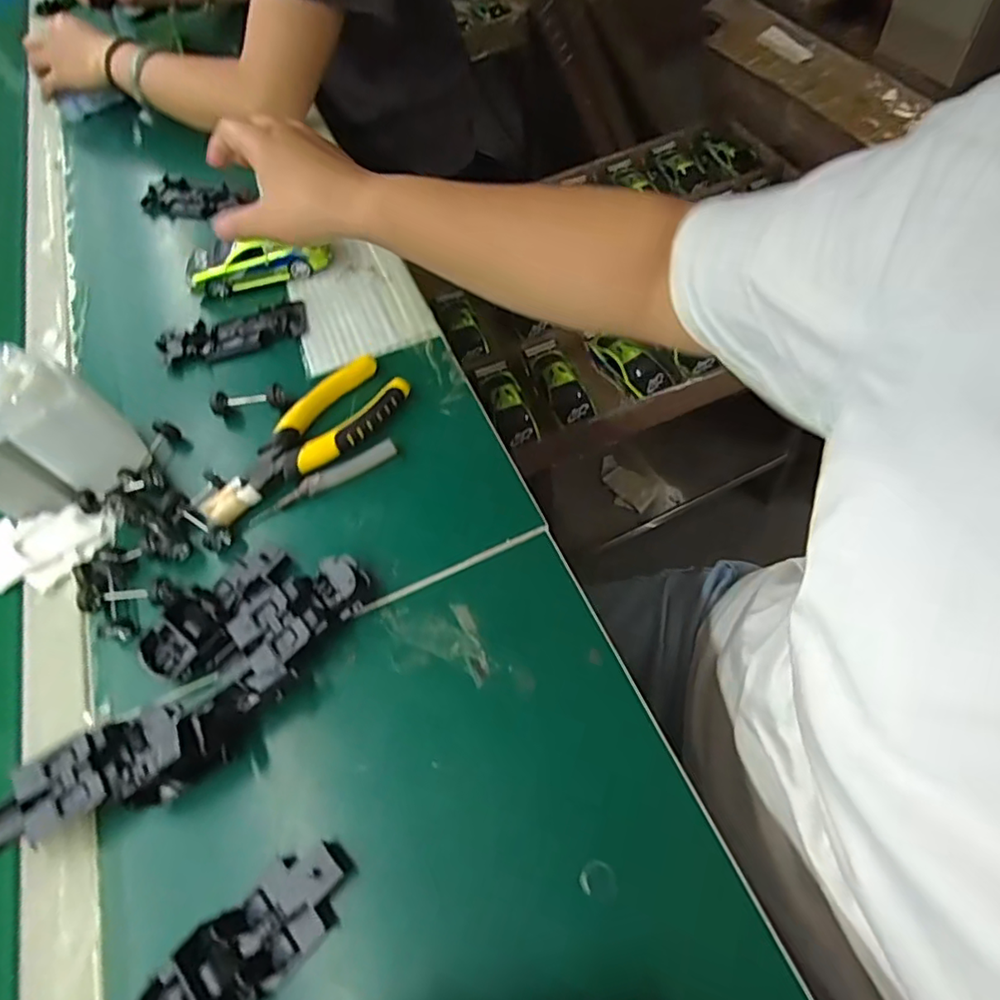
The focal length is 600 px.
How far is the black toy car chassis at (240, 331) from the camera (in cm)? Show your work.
Edges: (157, 350), (307, 319)
Real size across the line of sight ≈ 12.9 cm
Size in pixels = sqrt((307 - 157)^2 + (350 - 319)^2) = 153 px
Distance from the camera = focal length * real size / size in pixels = 600 * 12.9 / 153 = 50.6 cm
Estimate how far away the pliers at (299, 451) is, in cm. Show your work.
Edges: (214, 529), (396, 376)
Real size across the line of sight ≈ 17.1 cm
Size in pixels = sqrt((396 - 214)^2 + (529 - 376)^2) = 238 px
Distance from the camera = focal length * real size / size in pixels = 600 * 17.1 / 238 = 43.1 cm
